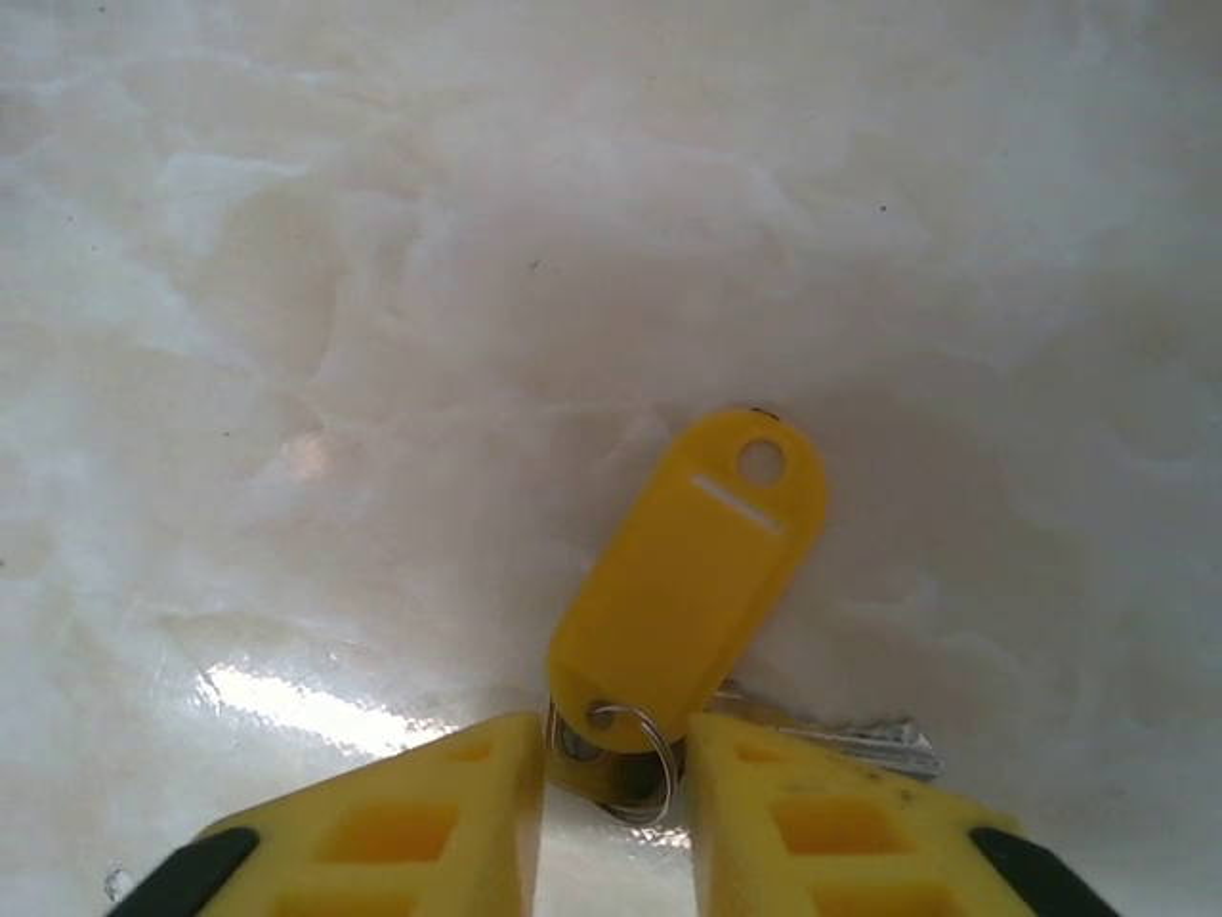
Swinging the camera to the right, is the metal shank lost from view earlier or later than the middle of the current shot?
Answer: later
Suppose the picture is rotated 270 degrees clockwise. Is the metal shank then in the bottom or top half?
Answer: top
